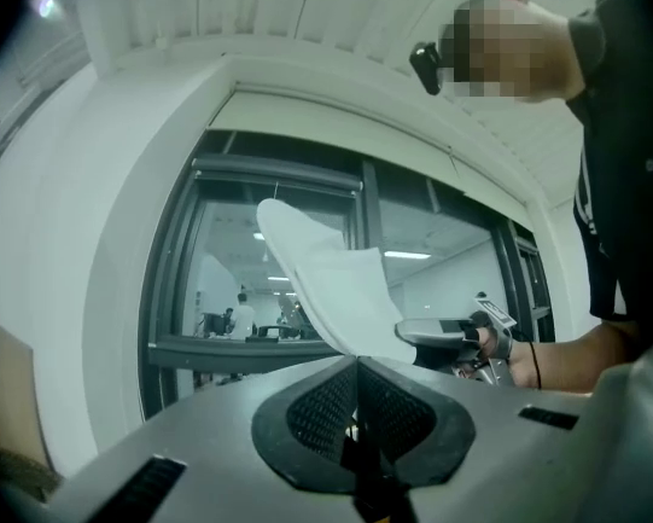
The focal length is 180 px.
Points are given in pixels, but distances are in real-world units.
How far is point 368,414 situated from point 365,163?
3.740 ft

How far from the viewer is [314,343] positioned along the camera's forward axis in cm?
66.6

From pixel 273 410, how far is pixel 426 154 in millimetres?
1636

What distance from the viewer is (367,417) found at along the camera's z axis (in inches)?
3.35

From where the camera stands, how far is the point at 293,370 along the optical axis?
0.084 metres

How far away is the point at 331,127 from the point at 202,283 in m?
1.114

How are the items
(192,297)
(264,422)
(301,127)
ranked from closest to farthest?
(264,422) < (192,297) < (301,127)

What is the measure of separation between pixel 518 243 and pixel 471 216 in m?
0.643

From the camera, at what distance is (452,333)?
0.163 m

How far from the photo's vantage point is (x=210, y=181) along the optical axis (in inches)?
31.02

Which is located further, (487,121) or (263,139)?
(487,121)

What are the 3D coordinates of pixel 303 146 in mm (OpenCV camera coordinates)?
(-141, -640, 938)

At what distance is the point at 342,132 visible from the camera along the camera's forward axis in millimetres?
991

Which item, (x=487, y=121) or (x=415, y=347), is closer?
(x=415, y=347)

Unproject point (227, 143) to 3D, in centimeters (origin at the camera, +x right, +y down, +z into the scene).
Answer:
(-56.3, -65.5, 87.8)

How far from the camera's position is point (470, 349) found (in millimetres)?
158

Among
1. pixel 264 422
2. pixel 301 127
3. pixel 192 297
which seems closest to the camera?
pixel 264 422

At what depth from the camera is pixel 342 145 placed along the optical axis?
0.943 meters

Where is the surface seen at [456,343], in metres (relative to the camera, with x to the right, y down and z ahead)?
(0.142, 0.091, 0.159)

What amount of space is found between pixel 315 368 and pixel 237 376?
0.671 m

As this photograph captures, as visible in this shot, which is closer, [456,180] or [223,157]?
[223,157]

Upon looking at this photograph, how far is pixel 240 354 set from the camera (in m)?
0.573

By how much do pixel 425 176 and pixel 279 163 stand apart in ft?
3.150
